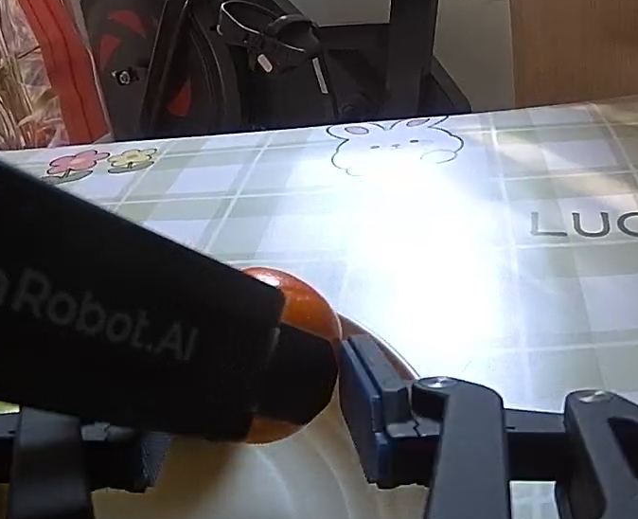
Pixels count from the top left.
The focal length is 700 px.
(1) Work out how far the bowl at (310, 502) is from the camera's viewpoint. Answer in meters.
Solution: about 0.180 m
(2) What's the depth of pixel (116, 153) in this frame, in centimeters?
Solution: about 43.0 cm
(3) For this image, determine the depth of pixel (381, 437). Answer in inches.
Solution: about 3.9 in
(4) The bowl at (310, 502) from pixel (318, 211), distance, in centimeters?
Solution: about 16.7 cm
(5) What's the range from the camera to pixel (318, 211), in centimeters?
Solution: about 32.4 cm
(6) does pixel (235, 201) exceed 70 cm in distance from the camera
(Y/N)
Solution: N
